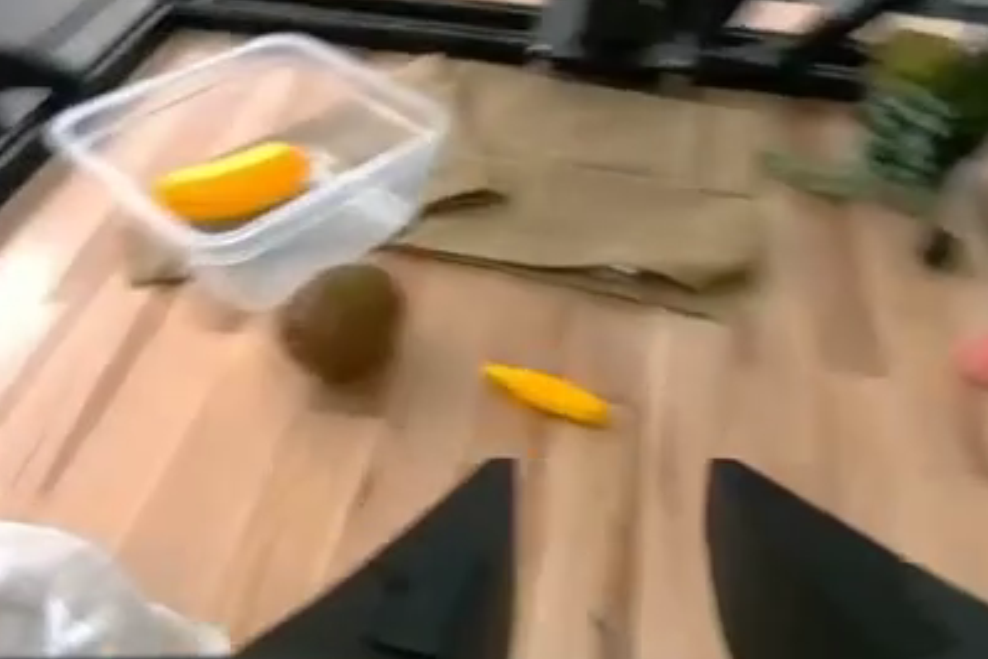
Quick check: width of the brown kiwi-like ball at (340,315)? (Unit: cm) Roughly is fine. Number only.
6
